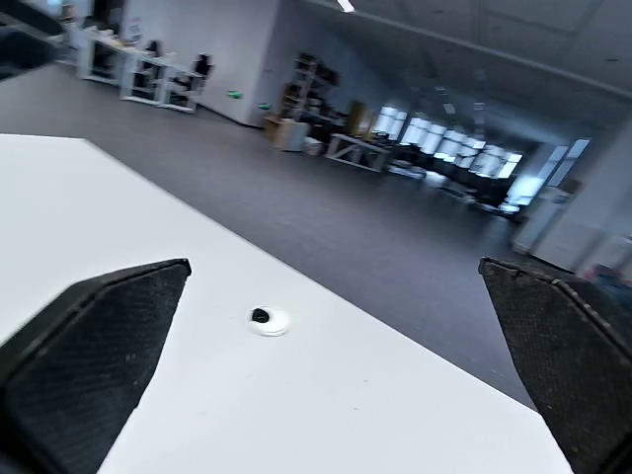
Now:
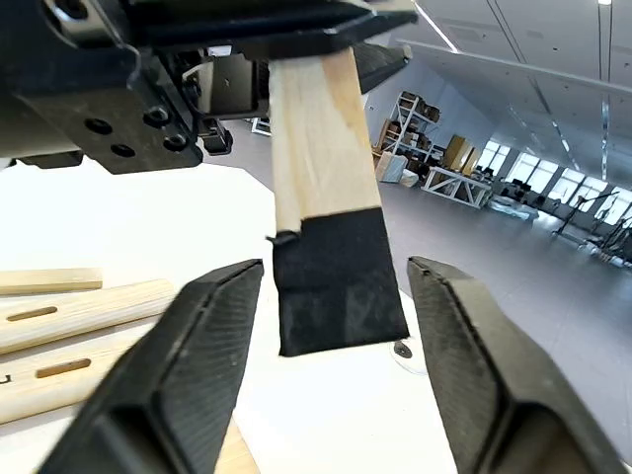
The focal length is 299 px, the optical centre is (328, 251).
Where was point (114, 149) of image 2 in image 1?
moved
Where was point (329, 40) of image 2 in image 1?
moved
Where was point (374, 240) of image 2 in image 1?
moved
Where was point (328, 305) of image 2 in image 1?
moved
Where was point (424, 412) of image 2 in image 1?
[277, 370]
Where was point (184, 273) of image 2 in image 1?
out of view
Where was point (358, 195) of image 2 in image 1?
moved
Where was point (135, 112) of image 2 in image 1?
moved
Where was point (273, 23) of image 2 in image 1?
moved
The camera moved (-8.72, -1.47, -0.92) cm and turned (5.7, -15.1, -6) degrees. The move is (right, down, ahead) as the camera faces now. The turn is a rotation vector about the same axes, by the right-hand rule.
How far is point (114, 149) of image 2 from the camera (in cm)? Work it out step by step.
In image 1: it moved, so can't triangulate
Estimated depth ≈ 9.1 cm
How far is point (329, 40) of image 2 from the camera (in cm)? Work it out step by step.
In image 1: it moved, so can't triangulate
Estimated depth ≈ 8.7 cm
